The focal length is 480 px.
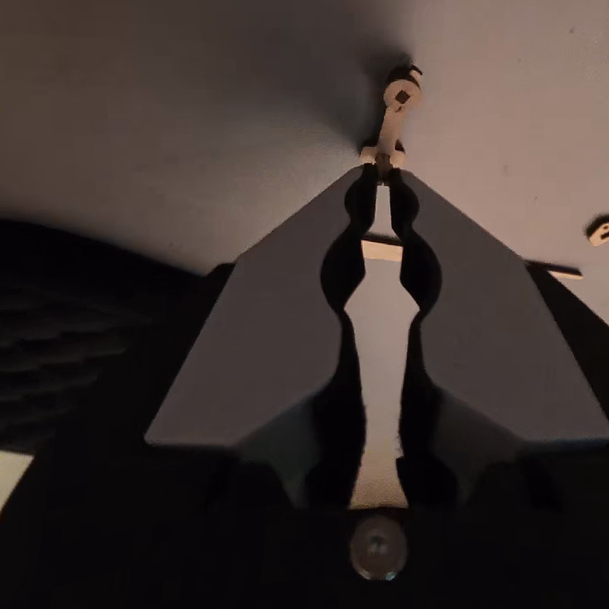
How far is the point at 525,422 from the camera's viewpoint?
0.218 ft

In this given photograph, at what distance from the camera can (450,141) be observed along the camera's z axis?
0.15 meters

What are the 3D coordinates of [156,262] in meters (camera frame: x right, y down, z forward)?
(-0.052, -0.018, 0.189)

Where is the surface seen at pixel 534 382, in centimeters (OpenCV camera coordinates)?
(3.5, 1.1, 7.1)

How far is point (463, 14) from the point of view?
0.377ft

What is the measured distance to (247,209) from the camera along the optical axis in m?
0.17

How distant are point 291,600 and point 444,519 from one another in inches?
0.67

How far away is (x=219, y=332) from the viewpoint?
8.7 cm

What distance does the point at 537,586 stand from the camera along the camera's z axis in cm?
5.0

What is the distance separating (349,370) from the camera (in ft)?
0.26

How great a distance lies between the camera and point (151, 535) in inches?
2.54

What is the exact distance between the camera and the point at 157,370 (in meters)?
0.08

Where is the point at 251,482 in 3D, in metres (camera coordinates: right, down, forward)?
(-0.005, 0.021, 0.066)
